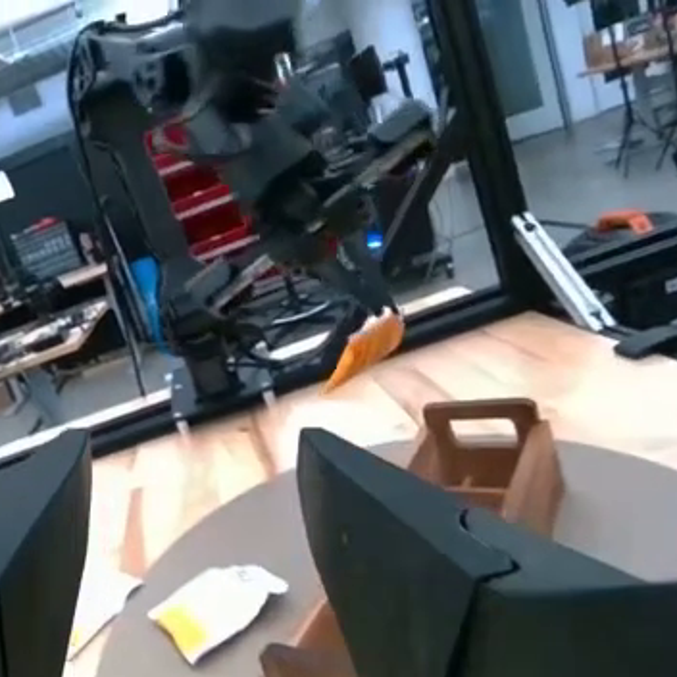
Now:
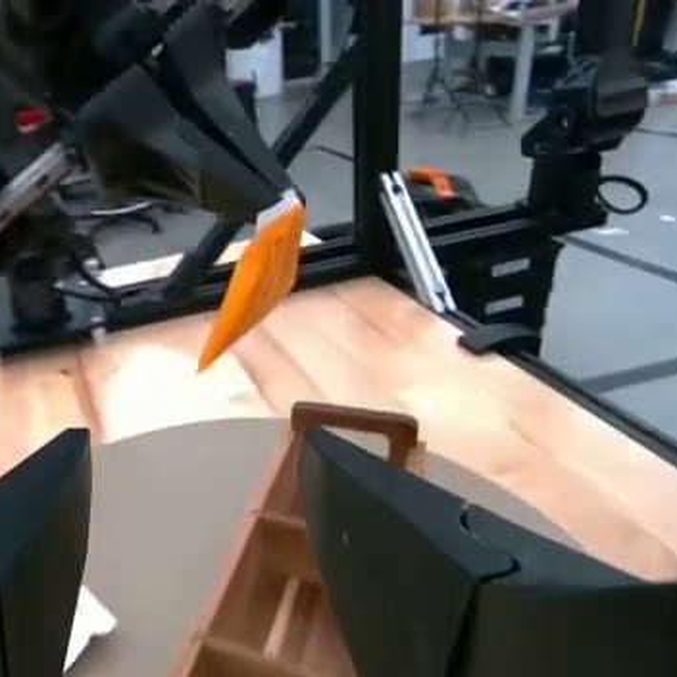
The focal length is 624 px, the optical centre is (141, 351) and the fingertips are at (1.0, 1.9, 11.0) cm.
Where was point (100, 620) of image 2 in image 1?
[272, 584]
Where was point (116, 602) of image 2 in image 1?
[284, 572]
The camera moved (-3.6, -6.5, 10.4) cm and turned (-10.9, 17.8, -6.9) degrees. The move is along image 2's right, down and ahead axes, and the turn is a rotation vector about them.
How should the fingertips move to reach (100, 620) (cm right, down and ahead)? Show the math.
Same point in image 1: (272, 584)
Lens distortion: small
With the camera's turn undone = (272, 584) rotated by (10.9, -17.8, 6.9) degrees = (54, 456)
Disparity in y = 456 − 620 = -164 px
Pixels from centre = 456 − 351 = 105 px
Depth = (focal length × move down − pixels from centre × move ahead) / disparity = (624 × (-6.5) − 105 × 10.4) / (-164) = (-4056 − 1092) / (-164) = -5148 / (-164) = 31.4 cm
Right of the camera = (x − centre x) × depth / focal length = (100 − 141) × 31.4 / 624 = -2.1 cm
Down from the camera = (y − centre y) × depth / focal length = (620 − 351) × 31.4 / 624 = 13.5 cm
From the fingertips = (right, down, depth) − fingertips = (-2.1, 13.5, 31.4) − (1.0, 1.9, 11.0) = (-3.1, 11.6, 20.4) cm
Is that point where the fingertips would close? no
